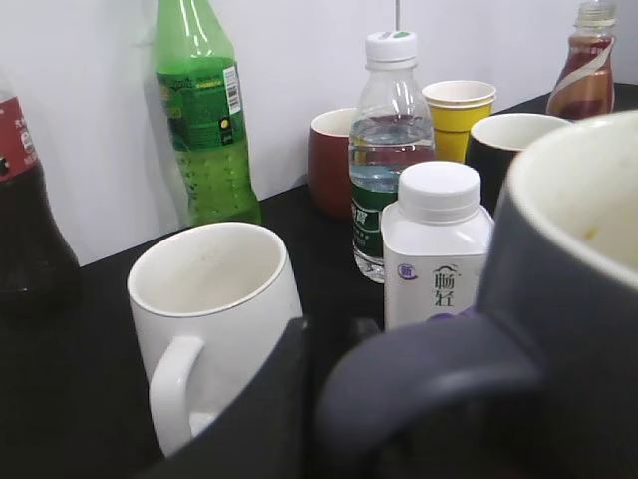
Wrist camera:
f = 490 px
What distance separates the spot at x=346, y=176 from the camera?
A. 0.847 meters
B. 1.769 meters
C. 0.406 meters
C. 0.406 meters

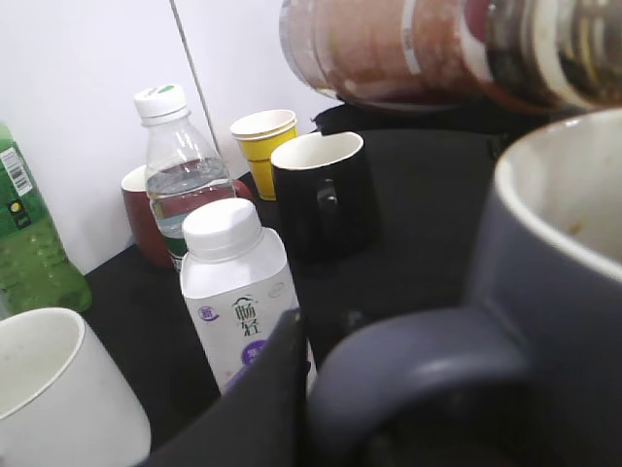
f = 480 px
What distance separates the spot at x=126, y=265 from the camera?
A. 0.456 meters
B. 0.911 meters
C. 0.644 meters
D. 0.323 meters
A. 0.456 meters

